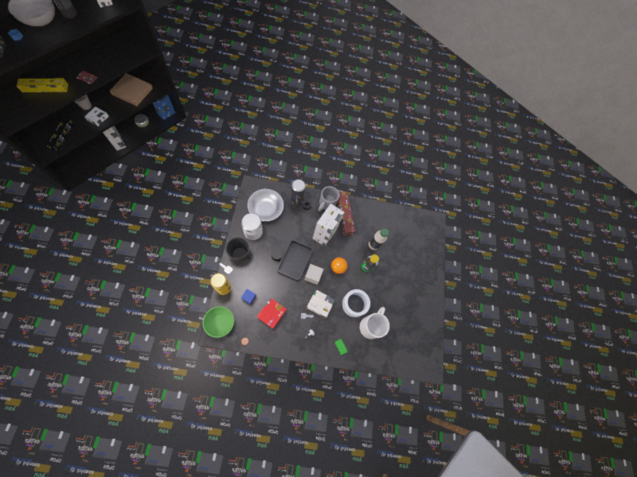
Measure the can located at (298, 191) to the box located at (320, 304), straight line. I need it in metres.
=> Roughly 0.44 meters
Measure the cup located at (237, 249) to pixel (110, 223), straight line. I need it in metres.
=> Roughly 1.18 meters
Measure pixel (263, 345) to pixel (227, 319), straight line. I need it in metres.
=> Roughly 0.16 meters
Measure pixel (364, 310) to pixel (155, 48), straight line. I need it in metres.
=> Roughly 1.78 meters
